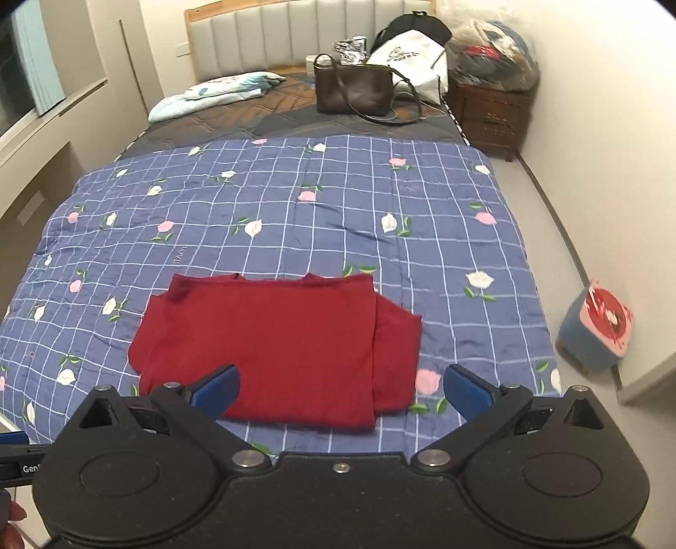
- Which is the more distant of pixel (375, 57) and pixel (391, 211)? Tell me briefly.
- pixel (375, 57)
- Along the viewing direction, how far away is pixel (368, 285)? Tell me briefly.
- Roughly 54.8 cm from the viewpoint.
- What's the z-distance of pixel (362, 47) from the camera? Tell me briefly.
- 138.7 cm or so.
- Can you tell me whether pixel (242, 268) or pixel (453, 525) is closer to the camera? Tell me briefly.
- Pixel (453, 525), by the look of it.
